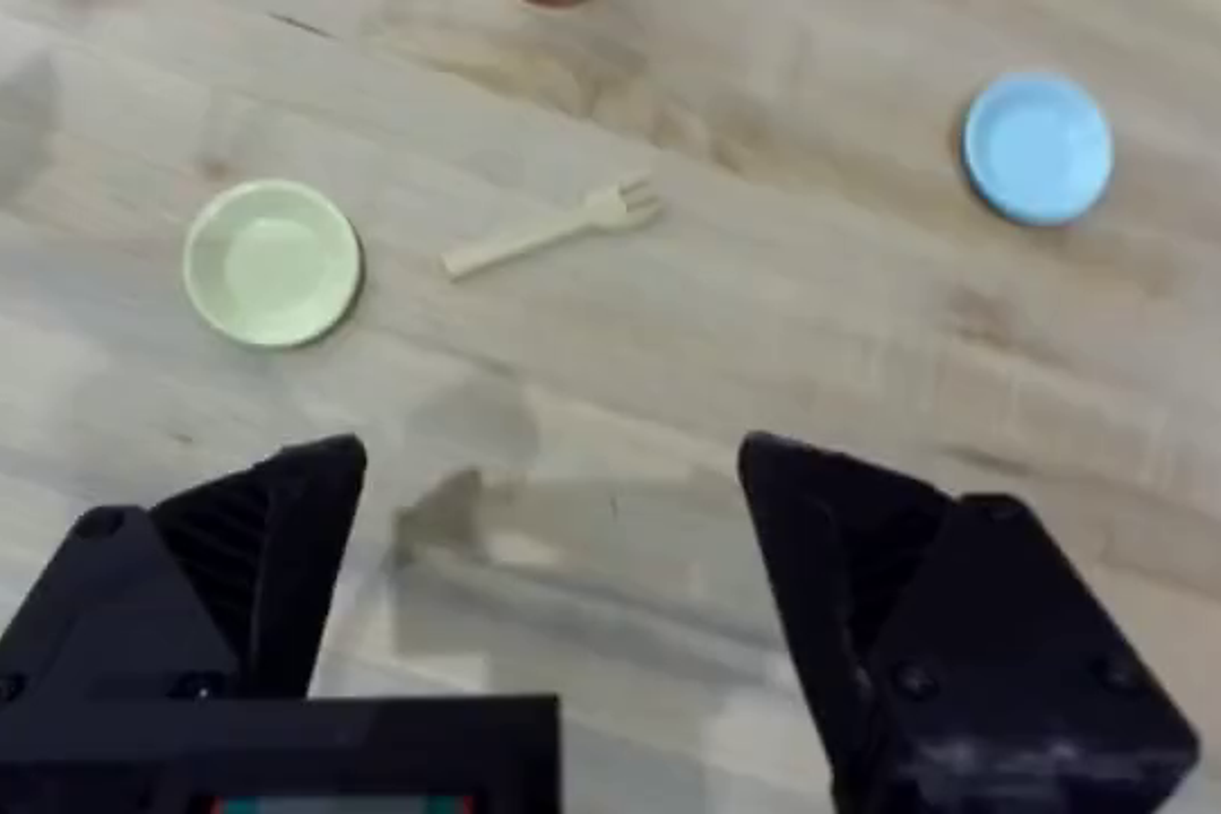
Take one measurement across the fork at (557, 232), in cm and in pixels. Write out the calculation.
True size ≈ 11.2 cm
Edge pixels: (448, 278), (654, 192)
Size in pixels = √((654 − 448)² + (278 − 192)²) = 223 px
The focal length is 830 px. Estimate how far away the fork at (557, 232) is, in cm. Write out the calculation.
Depth = focal length × true size ÷ size in pixels = 830 × 11.2 ÷ 223 = 41.7 cm
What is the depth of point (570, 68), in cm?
41.9
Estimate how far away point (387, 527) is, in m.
0.384
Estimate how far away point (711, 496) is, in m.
0.399
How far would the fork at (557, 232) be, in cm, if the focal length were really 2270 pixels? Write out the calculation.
Depth = focal length × true size ÷ size in pixels = 2270 × 11.2 ÷ 223 = 114.0 cm
